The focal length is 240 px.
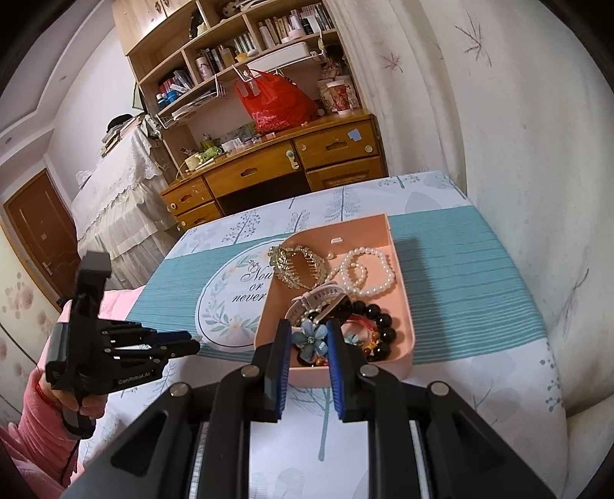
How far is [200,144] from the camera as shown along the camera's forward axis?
1386 millimetres

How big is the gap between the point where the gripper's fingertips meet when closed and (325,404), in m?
0.091

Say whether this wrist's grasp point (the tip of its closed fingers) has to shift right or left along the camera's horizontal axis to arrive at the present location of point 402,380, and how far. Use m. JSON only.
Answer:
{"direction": "right", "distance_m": 0.075}

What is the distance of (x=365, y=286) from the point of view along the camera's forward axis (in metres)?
0.250

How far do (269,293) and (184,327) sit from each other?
0.174m

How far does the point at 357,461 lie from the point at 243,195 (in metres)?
1.222

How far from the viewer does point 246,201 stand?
3.874ft

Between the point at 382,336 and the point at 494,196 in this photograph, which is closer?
the point at 382,336

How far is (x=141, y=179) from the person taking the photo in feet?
3.661

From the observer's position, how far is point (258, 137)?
1.108 meters

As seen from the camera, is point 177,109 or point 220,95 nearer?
point 220,95

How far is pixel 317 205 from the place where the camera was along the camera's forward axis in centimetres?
43.2

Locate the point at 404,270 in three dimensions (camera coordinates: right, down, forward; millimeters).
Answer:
(108, 7, 249)

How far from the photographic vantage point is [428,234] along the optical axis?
0.278 m

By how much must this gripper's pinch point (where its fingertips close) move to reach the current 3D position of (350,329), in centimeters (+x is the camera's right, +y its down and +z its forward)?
(3.8, 2.4, 8.5)

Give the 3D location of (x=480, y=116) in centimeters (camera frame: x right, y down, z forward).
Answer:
(19.6, -16.8, 17.2)

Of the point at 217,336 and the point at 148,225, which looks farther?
the point at 148,225

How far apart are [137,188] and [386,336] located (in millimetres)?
1539

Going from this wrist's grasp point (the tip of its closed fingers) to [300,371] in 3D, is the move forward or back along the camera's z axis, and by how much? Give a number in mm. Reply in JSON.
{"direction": "forward", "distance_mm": 30}

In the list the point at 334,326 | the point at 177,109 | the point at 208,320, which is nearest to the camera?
the point at 334,326

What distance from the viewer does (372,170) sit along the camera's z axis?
3.038 ft

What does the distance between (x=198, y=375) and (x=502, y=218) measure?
1.340ft

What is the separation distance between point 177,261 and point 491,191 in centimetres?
59.6

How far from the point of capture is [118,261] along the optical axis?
4.521 ft

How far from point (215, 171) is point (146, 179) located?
1.924 feet

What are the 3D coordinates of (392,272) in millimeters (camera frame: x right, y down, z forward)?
(93, 8, 246)

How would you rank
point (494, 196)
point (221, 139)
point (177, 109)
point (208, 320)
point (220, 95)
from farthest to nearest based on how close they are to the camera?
point (221, 139), point (177, 109), point (220, 95), point (208, 320), point (494, 196)
